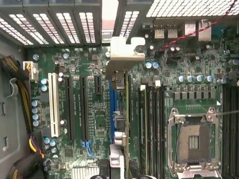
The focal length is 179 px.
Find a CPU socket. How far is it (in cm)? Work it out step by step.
Pixel: (194, 142)
Opposite edges: (192, 114), (193, 177)
Size in pixels = √((193 - 192)² + (177 - 114)²) = 63 px
Physical size ≈ 9.0 cm
Depth = focal length · physical size / size in pixels = 179 · 9.0 / 63 = 25.6 cm
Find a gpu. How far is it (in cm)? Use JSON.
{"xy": [117, 167], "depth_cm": 12.9}
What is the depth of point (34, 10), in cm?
14.5
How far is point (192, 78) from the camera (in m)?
0.254
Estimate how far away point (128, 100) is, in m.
0.254
